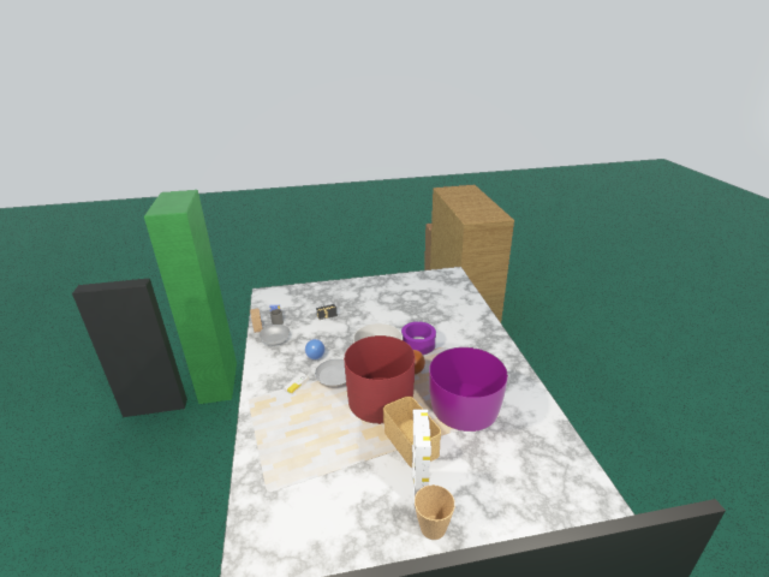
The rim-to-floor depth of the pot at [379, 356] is 13.5 cm.
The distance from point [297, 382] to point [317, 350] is 11.4 cm.
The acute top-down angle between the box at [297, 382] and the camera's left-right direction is 57°.
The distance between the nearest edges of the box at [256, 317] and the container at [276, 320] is 3.0 cm.
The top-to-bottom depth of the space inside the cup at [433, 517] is 7.4 cm.
